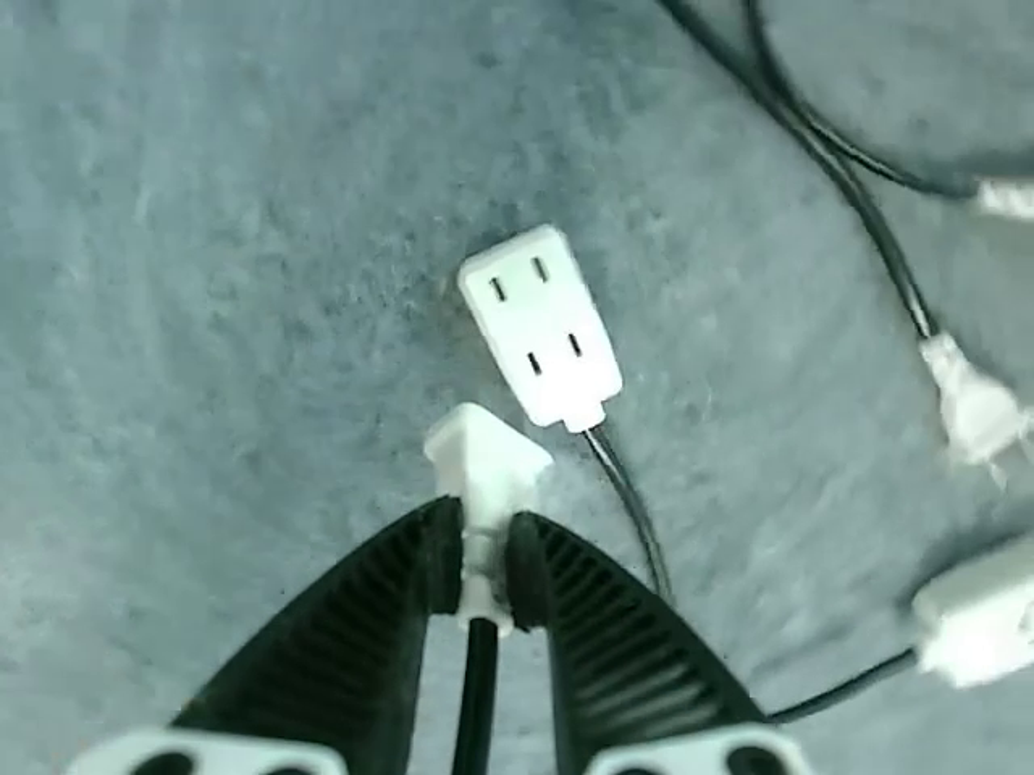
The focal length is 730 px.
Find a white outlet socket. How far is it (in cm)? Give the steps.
Pixel: (542, 331)
Edge pixels: (503, 242), (587, 429)
Span in pixels = sqrt((587 - 503)^2 + (429 - 242)^2) = 205 px
Physical span: about 5.8 cm
Depth = focal length * physical span / span in pixels = 730 * 5.8 / 205 = 20.7 cm
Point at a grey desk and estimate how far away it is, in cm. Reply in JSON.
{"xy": [196, 242], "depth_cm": 19.5}
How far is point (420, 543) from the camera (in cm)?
11.3
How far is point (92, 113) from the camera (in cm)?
18.6
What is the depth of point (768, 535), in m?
0.230
